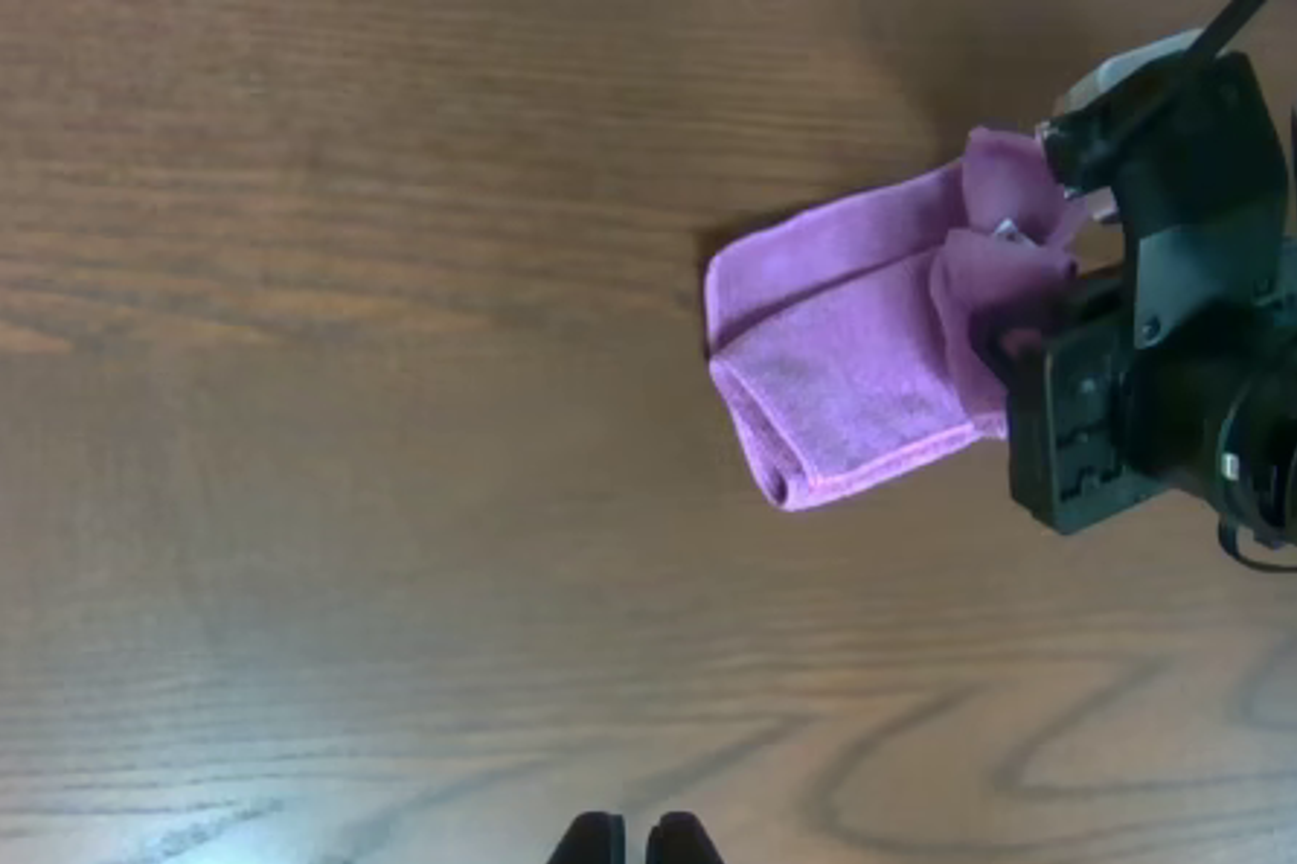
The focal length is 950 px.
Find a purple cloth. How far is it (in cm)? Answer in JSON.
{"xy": [850, 292], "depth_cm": 40.4}
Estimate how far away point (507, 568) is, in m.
0.394
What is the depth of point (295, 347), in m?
0.375
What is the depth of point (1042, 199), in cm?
35.8
